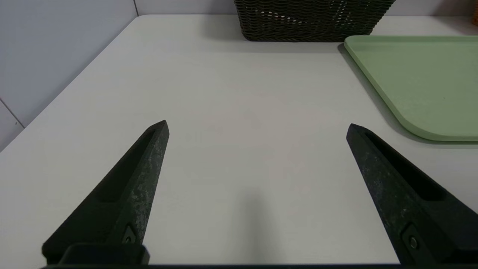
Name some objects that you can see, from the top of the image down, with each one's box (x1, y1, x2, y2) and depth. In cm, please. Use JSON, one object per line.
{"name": "black wicker basket", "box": [235, 0, 395, 42], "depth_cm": 40.7}
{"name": "green tray", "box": [345, 36, 478, 141], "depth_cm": 31.6}

